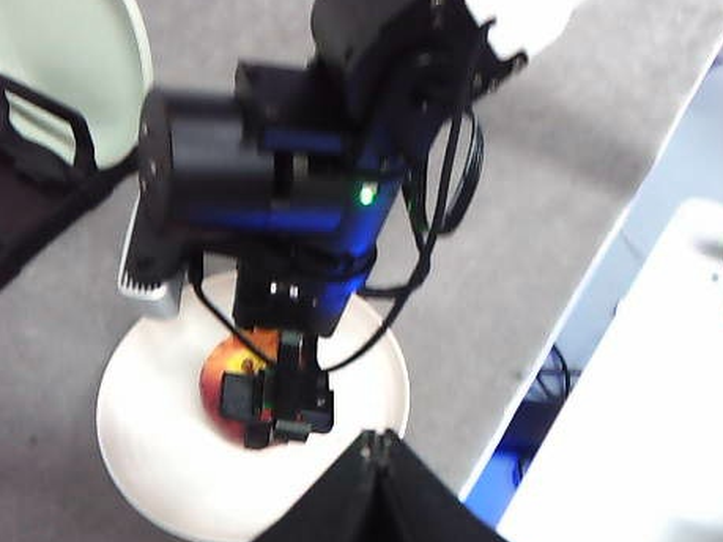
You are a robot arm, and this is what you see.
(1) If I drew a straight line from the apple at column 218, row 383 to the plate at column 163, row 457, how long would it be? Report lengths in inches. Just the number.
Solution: 2.3
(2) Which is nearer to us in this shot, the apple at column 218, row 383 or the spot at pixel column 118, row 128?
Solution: apple at column 218, row 383
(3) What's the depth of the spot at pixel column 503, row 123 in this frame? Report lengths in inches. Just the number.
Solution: 25.9
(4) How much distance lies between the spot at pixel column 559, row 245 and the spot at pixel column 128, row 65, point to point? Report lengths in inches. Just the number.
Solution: 14.0
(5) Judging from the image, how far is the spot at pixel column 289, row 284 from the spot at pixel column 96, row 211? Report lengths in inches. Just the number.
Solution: 11.3
